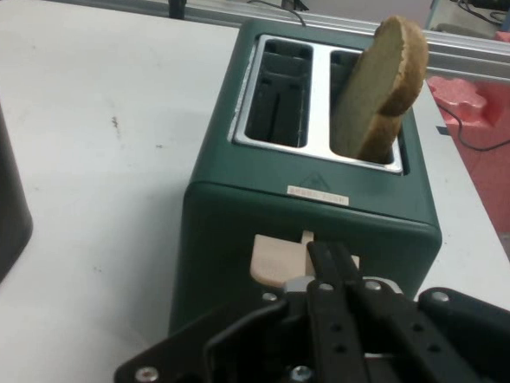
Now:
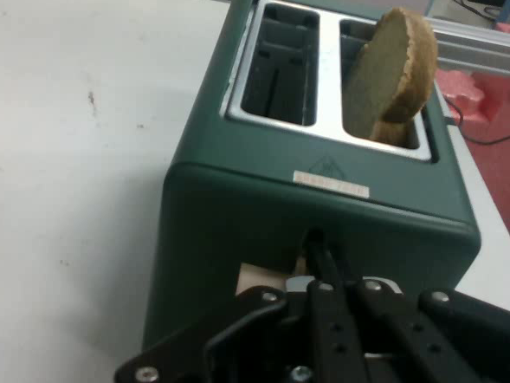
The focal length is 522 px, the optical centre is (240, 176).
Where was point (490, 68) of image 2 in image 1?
[489, 77]
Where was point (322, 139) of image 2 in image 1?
[312, 158]
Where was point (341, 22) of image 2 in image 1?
[332, 53]
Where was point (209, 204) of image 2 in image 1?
[221, 214]
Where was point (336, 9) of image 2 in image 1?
[327, 42]
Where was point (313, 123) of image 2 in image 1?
[305, 145]
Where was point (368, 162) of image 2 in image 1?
[349, 176]
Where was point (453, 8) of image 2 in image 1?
[459, 14]
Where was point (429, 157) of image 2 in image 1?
[401, 169]
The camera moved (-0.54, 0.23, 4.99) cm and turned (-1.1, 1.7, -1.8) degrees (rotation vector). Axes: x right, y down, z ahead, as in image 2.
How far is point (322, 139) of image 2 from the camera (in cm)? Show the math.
Same point in image 1: (312, 158)
Lens distortion: small
Without the rotation = (312, 158) rotated by (1.1, -1.7, 1.8) degrees = (297, 150)
Disparity in x = 297 - 322 = -25 px
Pixels from centre = 297 - 240 = 57 px
Depth = (focal length * move right - pixels from centre * move ahead) / disparity = (522 * (-0.54) - 57 * 4.99) / (-25) = (-281.88 - 284.43) / (-25) = -566.31 / (-25) = 22.7 cm
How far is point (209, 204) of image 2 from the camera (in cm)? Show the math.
Same point in image 1: (221, 214)
Lens distortion: small
Without the rotation = (221, 214) rotated by (1.1, -1.7, 1.8) degrees = (204, 203)
Disparity in x = 204 - 209 = -5 px, too small to triangulate
Estimated depth ~ 20.5 cm
